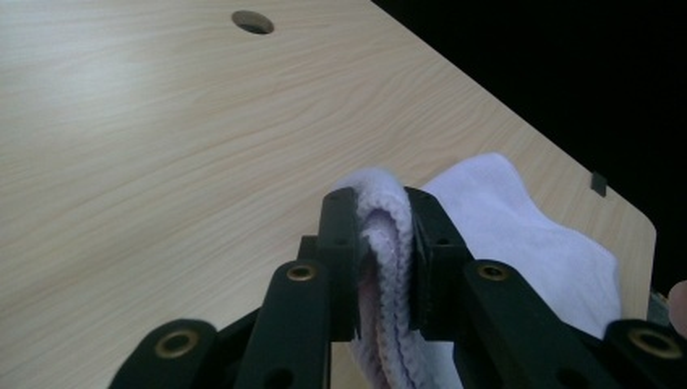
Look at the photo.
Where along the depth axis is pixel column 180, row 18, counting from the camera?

About 369 millimetres from the camera.

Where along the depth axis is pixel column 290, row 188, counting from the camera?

About 283 millimetres from the camera.

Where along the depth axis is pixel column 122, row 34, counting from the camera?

About 323 millimetres from the camera.

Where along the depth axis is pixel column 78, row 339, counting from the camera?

About 178 millimetres from the camera.

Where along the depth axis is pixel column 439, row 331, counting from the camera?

About 81 millimetres from the camera.

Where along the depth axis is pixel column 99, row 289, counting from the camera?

About 194 millimetres from the camera.

